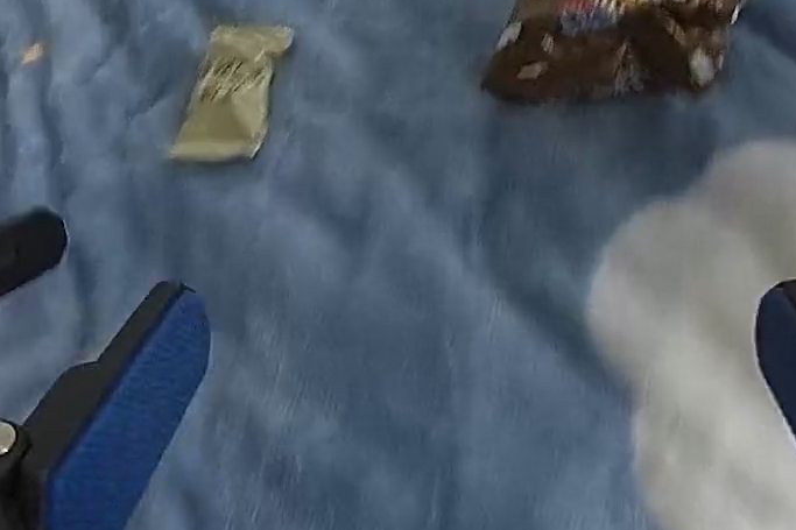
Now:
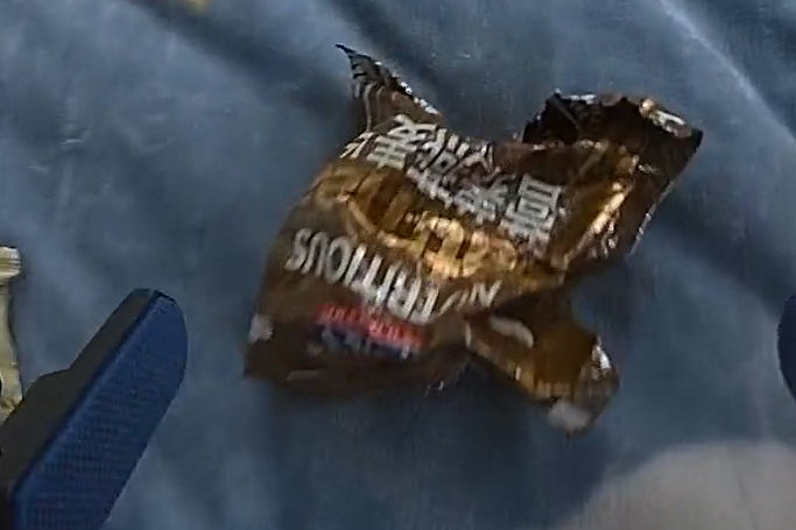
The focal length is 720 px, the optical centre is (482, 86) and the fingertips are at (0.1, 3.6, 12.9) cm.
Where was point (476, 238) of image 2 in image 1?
out of view
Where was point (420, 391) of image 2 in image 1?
[597, 96]
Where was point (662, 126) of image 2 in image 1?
out of view
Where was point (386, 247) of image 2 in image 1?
out of view
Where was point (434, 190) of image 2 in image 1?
out of view
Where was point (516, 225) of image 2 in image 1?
out of view
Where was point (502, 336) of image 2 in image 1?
[666, 28]
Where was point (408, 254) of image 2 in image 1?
out of view
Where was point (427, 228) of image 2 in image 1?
out of view
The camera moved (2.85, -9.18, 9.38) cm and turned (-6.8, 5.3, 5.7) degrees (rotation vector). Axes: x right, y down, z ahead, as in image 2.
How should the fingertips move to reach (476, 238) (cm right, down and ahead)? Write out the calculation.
Same point in image 1: out of view, so can't triangulate
Estimated depth: about 12.8 cm
Right of the camera = (x - centre x) * depth / focal length = (476 - 482) * 12.8 / 720 = -0.1 cm
Down from the camera = (y - centre y) * depth / focal length = (238 - 86) * 12.8 / 720 = 2.7 cm
From the fingertips = (right, down, depth) - fingertips = (-0.1, 2.7, 12.8) - (0.1, 3.6, 12.9) = (-0.2, -0.9, -0.1) cm
Would closing now pinch that exact spot? yes
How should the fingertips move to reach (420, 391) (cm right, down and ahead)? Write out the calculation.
Same point in image 1: (597, 96)
Lens distortion: noticeable, but triangulation still works here
Corrected for the turn = (597, 96) rotated by (6.8, -5.3, -5.7) degrees = (526, 3)
Shift in y = 3 - 391 = -388 px
Pixels from centre = 3 - 86 = -83 px
Depth = (focal length * move down - pixels from centre * move ahead) / shift = (720 * (-9.18) - (-83) * 9.38) / (-388) = (-6609.6 - (-778.54)) / (-388) = -5831.06 / (-388) = 15.0 cm
Right of the camera: about -1.4 cm
Down from the camera: about 6.8 cm
From the fingertips = (right, down, depth) - fingertips = (-1.4, 6.8, 15.0) - (0.1, 3.6, 12.9) = (-1.5, 3.2, 2.1) cm
Would closing now pinch that exact spot? no
